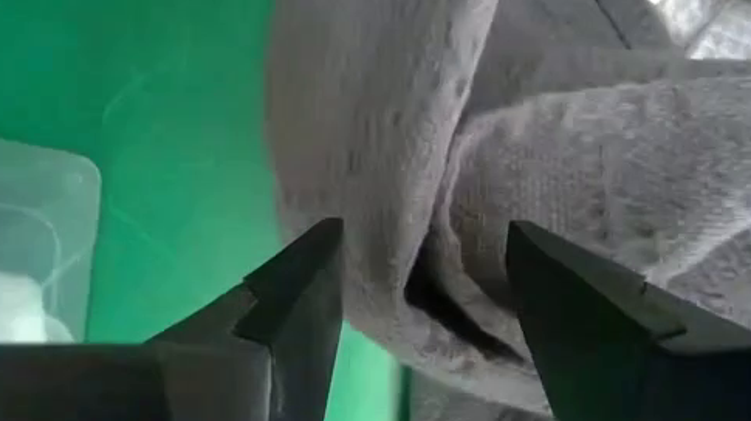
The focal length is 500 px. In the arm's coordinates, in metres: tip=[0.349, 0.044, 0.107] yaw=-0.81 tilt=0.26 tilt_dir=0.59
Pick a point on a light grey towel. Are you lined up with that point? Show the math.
Light grey towel: pixel (493, 138)
Spot straight below the gripper: (430, 238)
Offset right in the image ≈ 0.018 m
Offset up in the image ≈ 0.020 m
Image right, in the arm's axes = (cos(yaw), sin(yaw)) = (cos(-0.81), sin(-0.81)) = (0.689, -0.724)
Image up, in the arm's axes = (-sin(yaw), cos(yaw)) = (0.724, 0.689)
Move = offset right × image right + offset up × image up = 0.018 × (0.689, -0.724) + 0.020 × (0.724, 0.689) = (0.027, 0.001) m
Target = tip + move = (0.349, 0.044) + (0.027, 0.001) = (0.376, 0.045) m
Distance to move = √(0.027² + 0.001²) = 0.027 m
Lined up (within 0.02 m)? 0.027 ≥ 0.02, so no
